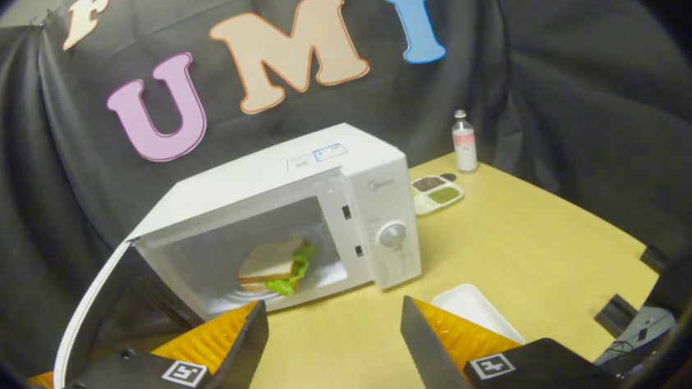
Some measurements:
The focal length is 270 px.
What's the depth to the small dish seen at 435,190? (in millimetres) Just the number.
650
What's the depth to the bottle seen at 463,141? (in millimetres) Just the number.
654
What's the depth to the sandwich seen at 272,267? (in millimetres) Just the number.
426
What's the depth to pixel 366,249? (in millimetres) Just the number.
377
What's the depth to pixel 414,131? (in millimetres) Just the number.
776
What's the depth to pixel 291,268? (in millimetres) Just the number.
414
